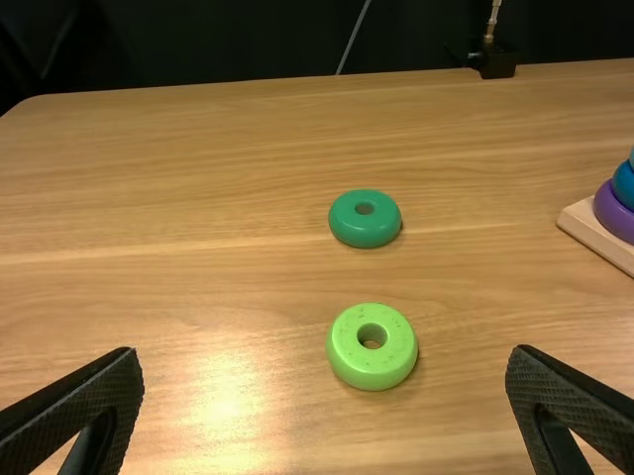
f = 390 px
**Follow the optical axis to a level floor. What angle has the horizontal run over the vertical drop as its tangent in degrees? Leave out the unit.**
48

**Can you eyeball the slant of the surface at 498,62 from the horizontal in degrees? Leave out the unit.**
82

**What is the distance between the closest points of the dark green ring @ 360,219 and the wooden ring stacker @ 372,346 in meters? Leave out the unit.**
0.067

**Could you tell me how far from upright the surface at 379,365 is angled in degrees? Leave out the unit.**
86

